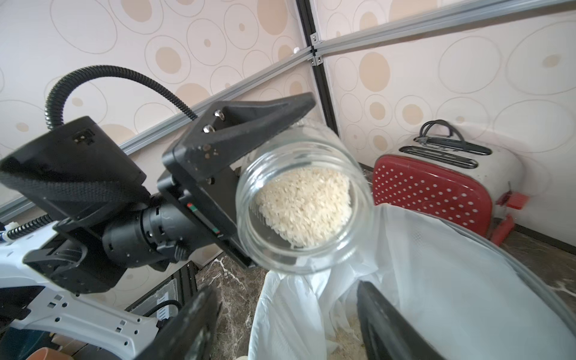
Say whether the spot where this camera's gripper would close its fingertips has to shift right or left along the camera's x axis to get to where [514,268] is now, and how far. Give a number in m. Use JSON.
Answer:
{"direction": "right", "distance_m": 0.200}

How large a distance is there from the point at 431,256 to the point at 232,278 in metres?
0.544

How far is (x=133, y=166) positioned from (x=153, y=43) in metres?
0.506

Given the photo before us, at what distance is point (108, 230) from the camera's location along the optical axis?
15.8 centimetres

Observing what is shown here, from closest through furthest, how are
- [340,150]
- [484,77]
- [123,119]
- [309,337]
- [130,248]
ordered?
[340,150] < [130,248] < [309,337] < [484,77] < [123,119]

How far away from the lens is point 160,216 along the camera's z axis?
152mm

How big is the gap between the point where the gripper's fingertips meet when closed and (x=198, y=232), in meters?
0.087

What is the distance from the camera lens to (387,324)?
68mm

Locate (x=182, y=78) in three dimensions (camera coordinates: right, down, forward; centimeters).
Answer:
(-28.7, -25.8, 55.4)

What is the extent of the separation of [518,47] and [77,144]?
23.71 inches

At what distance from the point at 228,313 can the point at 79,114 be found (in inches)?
23.15

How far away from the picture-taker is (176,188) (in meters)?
0.123

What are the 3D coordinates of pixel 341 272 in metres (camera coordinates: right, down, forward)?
(0.074, 0.119, 0.276)

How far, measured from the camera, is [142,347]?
372 mm

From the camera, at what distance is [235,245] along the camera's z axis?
6.20 inches

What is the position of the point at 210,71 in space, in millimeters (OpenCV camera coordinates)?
(-221, -290, 582)

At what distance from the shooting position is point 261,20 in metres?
0.609

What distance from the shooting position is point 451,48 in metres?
0.416

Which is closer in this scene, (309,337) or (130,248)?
(130,248)

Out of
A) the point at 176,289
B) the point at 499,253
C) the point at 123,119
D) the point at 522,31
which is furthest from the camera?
the point at 176,289

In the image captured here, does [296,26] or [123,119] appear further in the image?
[296,26]

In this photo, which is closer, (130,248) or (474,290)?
(130,248)

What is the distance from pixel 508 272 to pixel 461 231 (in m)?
0.044

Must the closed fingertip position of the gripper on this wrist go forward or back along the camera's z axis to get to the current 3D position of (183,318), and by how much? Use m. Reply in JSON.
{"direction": "back", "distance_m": 0.024}

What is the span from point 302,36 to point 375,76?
0.948 feet

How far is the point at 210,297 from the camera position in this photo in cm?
8.8

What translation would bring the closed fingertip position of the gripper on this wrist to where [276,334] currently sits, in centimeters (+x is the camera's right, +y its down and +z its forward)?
(-1.3, 11.1, 12.9)
